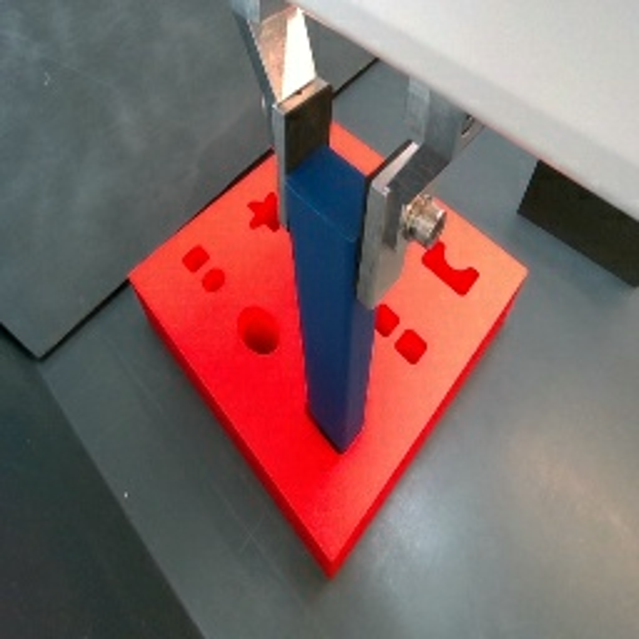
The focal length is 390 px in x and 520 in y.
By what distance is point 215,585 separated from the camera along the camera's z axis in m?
0.260

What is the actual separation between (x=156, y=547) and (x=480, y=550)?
22.5 cm

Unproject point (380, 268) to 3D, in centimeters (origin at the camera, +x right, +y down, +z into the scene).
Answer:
(2.3, -1.3, 12.9)

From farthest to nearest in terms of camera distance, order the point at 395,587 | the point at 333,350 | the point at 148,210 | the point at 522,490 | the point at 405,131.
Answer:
the point at 405,131, the point at 148,210, the point at 522,490, the point at 395,587, the point at 333,350

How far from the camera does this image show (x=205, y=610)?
0.834 feet

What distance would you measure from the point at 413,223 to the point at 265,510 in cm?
21.5

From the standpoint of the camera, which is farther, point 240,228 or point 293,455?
point 240,228

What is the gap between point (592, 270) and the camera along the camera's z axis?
14.67 inches

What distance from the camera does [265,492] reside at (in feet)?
0.940

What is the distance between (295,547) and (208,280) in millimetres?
167

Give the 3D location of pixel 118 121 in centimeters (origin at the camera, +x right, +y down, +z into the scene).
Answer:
(-18.0, -14.1, 36.2)

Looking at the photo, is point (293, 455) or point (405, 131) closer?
point (293, 455)

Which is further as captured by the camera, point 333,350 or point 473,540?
point 473,540

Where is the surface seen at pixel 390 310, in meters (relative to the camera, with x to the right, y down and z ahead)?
(0.060, -0.007, 0.298)

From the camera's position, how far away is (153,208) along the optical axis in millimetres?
381

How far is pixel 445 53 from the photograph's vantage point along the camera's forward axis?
0.067 metres

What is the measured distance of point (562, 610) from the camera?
0.250 metres

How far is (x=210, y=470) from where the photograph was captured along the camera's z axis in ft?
0.967

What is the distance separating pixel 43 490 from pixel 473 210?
0.409 m

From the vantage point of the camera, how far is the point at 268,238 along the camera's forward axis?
12.98 inches

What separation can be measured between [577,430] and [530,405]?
36mm

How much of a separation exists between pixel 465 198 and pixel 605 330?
161mm

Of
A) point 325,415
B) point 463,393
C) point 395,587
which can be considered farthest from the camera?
point 463,393
